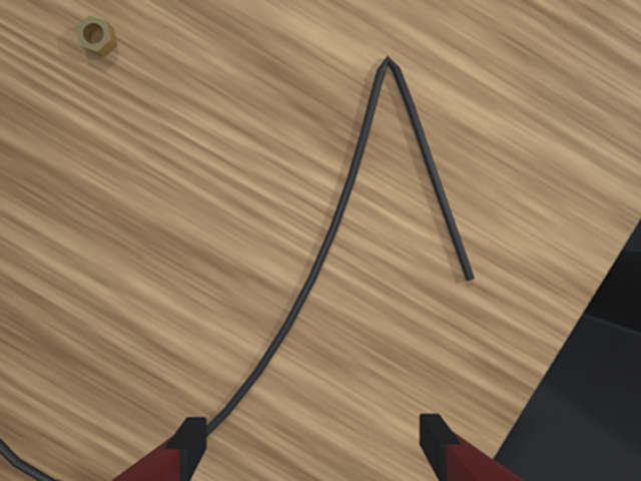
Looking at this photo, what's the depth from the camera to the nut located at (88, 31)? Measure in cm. Estimated at 23.9 centimeters.
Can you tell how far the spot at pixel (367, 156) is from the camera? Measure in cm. It's about 24.5 centimeters away.
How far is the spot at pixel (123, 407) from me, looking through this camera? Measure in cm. About 25.0 centimeters from the camera.
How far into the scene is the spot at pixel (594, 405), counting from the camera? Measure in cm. The depth is 64.2 centimeters.
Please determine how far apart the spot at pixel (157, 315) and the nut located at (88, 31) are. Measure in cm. roughly 15.2 centimeters
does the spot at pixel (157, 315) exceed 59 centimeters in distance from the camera no
